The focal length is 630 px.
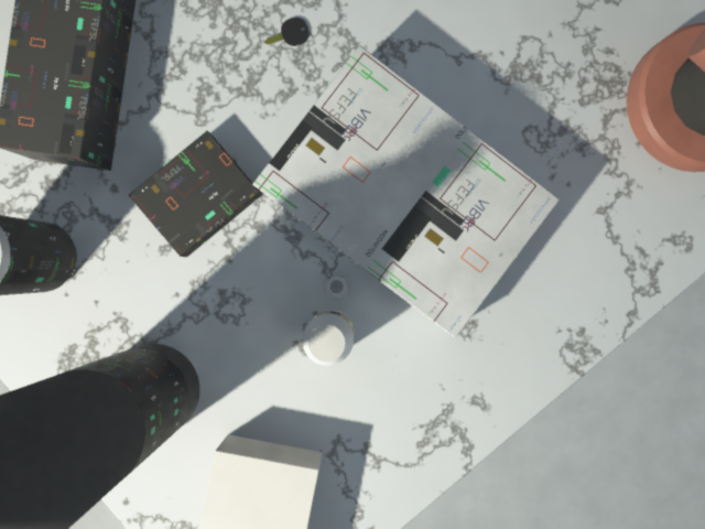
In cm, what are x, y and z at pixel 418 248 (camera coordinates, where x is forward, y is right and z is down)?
(54.8, 5.7, -1.4)

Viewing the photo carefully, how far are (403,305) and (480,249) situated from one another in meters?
0.10

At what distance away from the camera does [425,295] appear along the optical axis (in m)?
0.55

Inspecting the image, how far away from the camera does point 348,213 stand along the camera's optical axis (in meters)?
0.55

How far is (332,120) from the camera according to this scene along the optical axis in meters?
0.55

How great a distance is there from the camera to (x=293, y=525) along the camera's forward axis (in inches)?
21.67

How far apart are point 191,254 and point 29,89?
190mm

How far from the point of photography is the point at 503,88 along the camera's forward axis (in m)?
0.60

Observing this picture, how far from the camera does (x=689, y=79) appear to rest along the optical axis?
53.7 cm

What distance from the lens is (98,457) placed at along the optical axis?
37.2cm

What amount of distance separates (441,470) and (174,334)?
28.5 cm

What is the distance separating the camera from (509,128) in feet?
1.98

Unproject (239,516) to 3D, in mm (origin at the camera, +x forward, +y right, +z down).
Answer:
(551, -97, 217)

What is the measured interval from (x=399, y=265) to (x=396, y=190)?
65 millimetres

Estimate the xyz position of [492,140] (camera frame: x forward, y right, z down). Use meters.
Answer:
(0.605, 0.136, -0.120)

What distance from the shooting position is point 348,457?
0.60 meters

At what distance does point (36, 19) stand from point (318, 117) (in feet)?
0.81

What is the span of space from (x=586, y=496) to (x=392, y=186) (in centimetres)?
111.9
